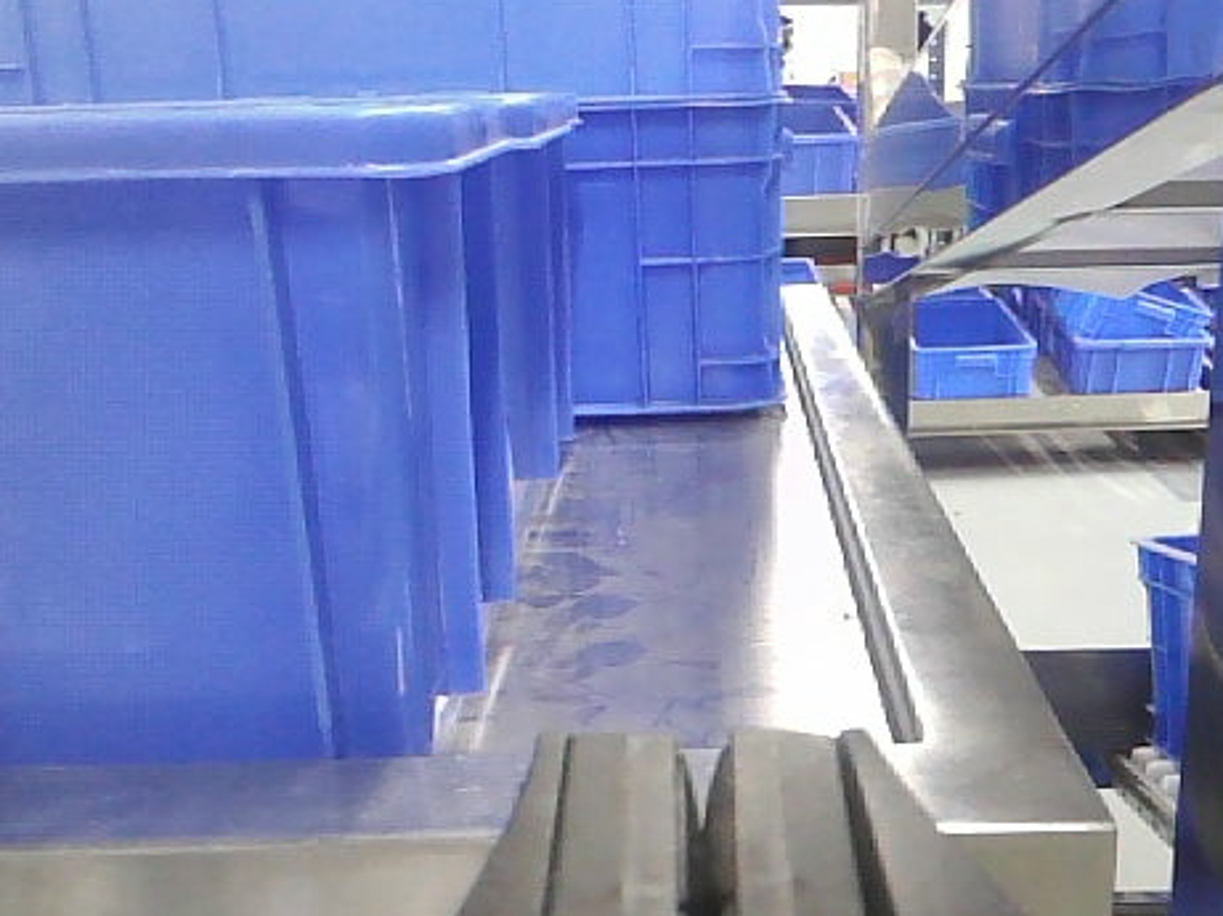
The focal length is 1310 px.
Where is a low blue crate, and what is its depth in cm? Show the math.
Position in the image: (675, 176)
Edge pixels: (673, 101), (681, 409)
Size in the image = sqrt((681 - 673)**2 + (409 - 101)**2) = 308 px
Physical size ~ 16.1 cm
Depth = focal length * physical size / size in the image = 1310 * 16.1 / 308 = 68.5 cm
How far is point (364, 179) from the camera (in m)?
0.303
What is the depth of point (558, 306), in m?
0.627
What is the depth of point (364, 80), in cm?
66.1
